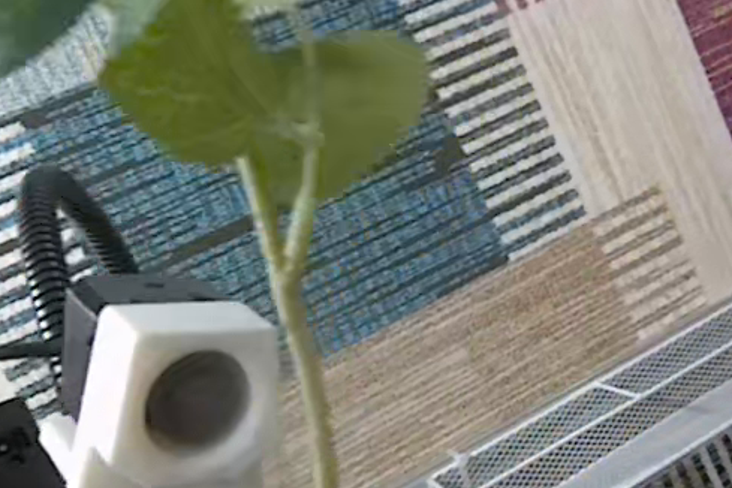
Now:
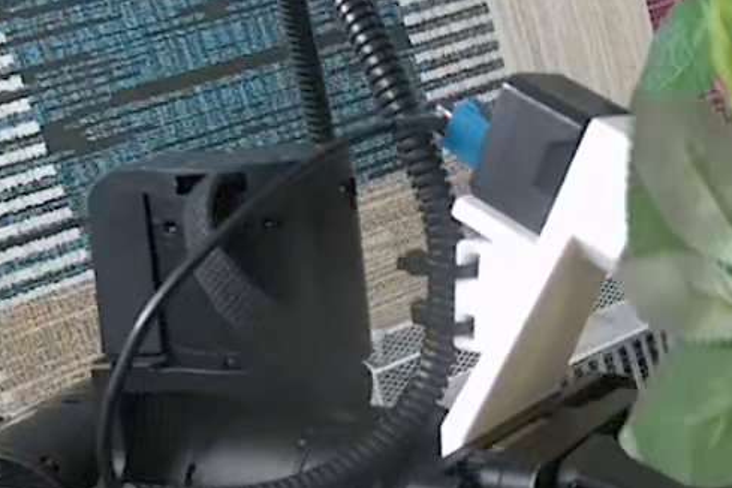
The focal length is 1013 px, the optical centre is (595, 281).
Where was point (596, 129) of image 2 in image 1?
moved
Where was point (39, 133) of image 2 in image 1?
hidden
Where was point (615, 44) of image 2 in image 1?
[677, 118]
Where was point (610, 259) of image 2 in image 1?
moved
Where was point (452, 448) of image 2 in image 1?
moved
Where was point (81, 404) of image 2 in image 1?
moved
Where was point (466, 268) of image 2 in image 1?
moved
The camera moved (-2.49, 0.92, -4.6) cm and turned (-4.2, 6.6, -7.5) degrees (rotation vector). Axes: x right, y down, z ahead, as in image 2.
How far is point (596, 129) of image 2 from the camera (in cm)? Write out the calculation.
Match in image 1: it moved, so can't triangulate
Depth ≈ 23.0 cm
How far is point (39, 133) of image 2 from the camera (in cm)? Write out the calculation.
Match in image 1: hidden, so can't triangulate
Depth ≈ 65.3 cm
